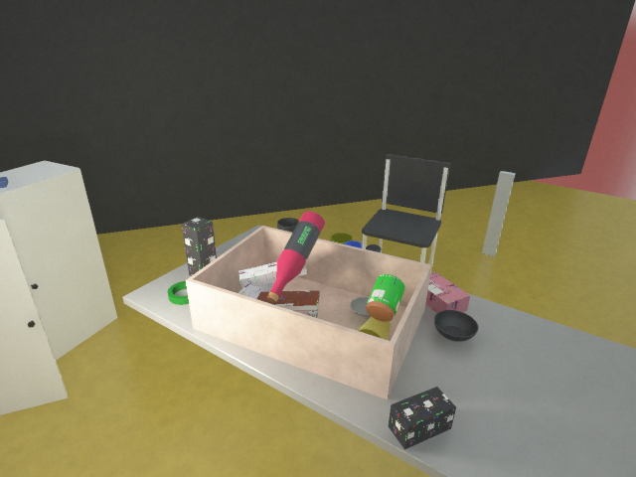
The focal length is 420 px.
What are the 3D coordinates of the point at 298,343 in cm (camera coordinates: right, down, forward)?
(-5.0, 27.0, 108.6)

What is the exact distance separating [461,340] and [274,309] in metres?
0.539

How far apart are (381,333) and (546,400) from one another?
1.401ft

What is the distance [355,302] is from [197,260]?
1.834ft

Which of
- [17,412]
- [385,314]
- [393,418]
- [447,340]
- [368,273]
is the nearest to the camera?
[393,418]

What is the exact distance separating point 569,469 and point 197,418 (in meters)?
1.556

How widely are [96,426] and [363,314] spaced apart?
1.423m

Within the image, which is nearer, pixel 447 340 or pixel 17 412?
pixel 447 340

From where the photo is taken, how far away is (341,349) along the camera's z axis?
3.375ft

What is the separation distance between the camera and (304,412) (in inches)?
77.99

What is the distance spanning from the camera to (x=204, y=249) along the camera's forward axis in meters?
1.443

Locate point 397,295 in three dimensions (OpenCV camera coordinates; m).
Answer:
(0.217, 0.155, 1.145)

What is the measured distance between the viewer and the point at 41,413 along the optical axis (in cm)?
195.4

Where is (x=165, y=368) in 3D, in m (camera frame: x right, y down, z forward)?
(-0.802, 0.682, 2.220)

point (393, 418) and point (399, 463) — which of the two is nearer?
point (393, 418)

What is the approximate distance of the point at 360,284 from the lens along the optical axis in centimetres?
140.7

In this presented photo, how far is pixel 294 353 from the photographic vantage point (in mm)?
1108

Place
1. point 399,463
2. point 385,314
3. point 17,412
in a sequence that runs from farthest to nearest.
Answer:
point 17,412 > point 399,463 > point 385,314

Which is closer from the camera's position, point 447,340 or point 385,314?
point 385,314

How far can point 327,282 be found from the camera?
4.804 ft

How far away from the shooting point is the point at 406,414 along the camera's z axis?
906 millimetres

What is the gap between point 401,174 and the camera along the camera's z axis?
282.1 centimetres

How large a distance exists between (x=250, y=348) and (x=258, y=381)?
1.066m
